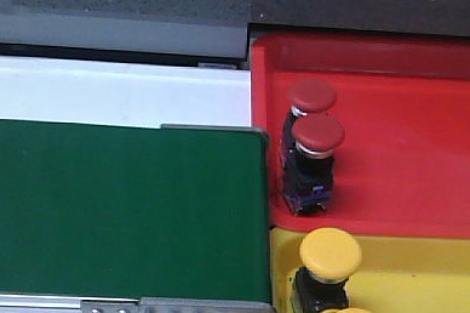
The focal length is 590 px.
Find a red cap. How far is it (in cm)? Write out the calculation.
Location: (309, 95)
Edges: (288, 95), (336, 95)
Size in pixels = 336 - 288 = 48 px
Actual size: about 3.5 cm
Depth = focal length * actual size / size in pixels = 590 * 3.5 / 48 = 43.0 cm
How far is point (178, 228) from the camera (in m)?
0.374
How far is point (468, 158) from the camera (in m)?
0.523
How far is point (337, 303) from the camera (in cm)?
37.5
